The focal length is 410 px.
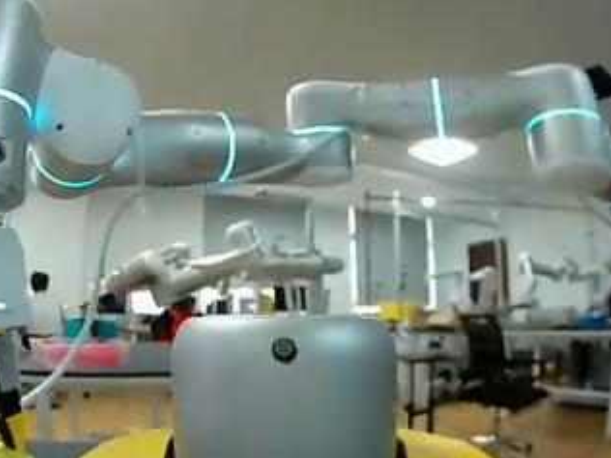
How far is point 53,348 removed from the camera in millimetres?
1190

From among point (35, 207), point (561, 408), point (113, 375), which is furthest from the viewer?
point (35, 207)

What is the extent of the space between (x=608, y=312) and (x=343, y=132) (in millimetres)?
3465

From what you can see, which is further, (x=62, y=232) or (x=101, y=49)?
(x=62, y=232)

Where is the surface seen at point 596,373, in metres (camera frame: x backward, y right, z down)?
(-2.711, 2.523, 1.189)

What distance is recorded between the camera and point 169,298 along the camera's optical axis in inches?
58.10

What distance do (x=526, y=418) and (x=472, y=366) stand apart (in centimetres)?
107.5

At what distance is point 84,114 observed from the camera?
30.7 centimetres

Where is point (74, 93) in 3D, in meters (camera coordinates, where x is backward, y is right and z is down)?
(-0.300, -0.197, -0.120)

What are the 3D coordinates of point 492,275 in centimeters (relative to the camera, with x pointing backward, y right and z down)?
(-506.4, 250.0, 58.9)

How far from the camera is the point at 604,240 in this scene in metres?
3.374

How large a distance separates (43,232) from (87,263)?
636mm

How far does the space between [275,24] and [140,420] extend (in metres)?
2.952

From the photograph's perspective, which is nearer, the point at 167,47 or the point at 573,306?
the point at 167,47

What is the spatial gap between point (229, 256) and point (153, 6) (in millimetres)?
1672

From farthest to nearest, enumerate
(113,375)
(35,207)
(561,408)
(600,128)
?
(35,207) > (561,408) > (113,375) > (600,128)

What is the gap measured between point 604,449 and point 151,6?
151.24 inches

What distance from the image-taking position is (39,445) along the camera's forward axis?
415 mm

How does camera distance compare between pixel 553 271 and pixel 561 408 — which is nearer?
pixel 561 408

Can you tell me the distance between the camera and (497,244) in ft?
16.605

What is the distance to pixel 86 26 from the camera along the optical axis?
2.102 metres

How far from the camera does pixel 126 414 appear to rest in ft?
9.135

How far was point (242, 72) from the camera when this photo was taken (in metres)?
2.873
